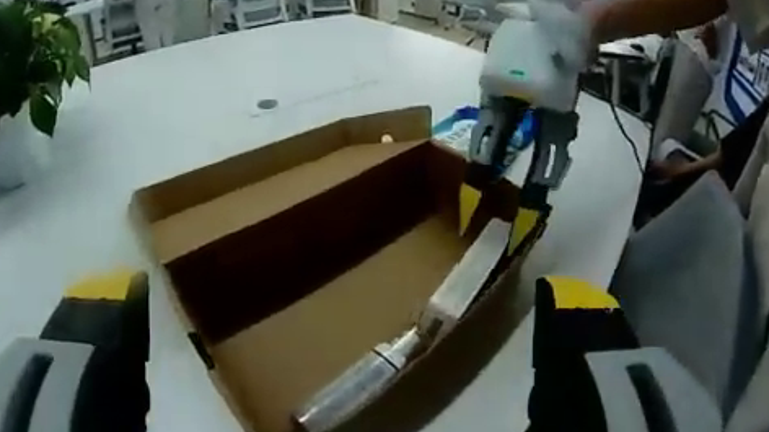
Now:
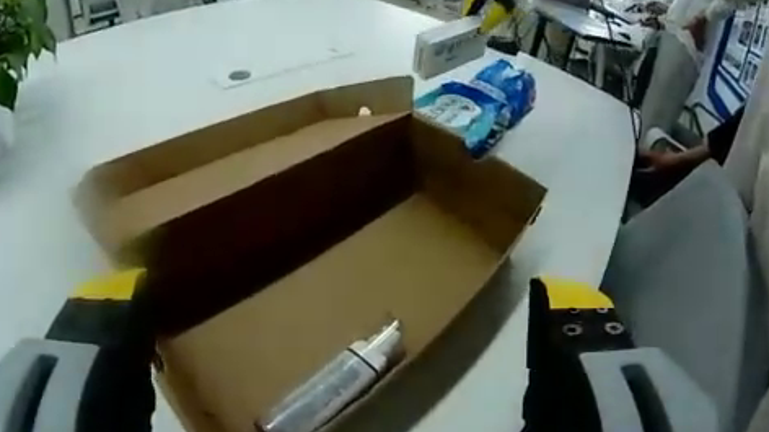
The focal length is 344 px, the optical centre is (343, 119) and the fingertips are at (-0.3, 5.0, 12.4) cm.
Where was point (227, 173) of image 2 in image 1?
[264, 196]
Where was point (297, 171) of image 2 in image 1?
[327, 195]
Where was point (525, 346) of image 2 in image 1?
[531, 346]
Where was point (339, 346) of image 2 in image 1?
[365, 348]
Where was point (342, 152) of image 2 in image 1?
[367, 177]
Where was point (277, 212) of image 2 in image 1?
[310, 231]
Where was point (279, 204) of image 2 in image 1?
[312, 224]
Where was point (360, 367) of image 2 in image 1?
[384, 367]
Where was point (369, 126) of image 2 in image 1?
[391, 153]
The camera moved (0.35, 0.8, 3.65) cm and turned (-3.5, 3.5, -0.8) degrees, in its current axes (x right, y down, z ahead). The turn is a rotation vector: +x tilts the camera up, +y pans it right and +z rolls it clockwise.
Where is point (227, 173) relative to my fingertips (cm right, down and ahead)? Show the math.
In image 1: (264, 196)
Lens distortion: too large to triangulate
Depth ≈ 28.1 cm
Right of the camera ≈ -10.0 cm
Down from the camera ≈ 4.7 cm
Offset = (right, down, depth) - fingertips = (-10.0, 4.7, 28.1) - (-0.3, 5.0, 12.4) = (-9.7, -0.3, 15.7) cm
Between the fingers? no
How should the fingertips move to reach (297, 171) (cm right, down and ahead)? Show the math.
In image 1: (327, 195)
Lens distortion: small
Corrected for the turn = (327, 195) rotated by (3.5, -3.5, 0.8) degrees = (305, 173)
Parallax in x = 305 - 297 = 8 px, too small to triangulate
Depth ≈ 25.5 cm
Right of the camera ≈ -3.5 cm
Down from the camera ≈ 4.0 cm
Offset = (right, down, depth) - fingertips = (-3.5, 4.0, 25.5) - (-0.3, 5.0, 12.4) = (-3.2, -1.0, 13.1) cm
Between the fingers? no
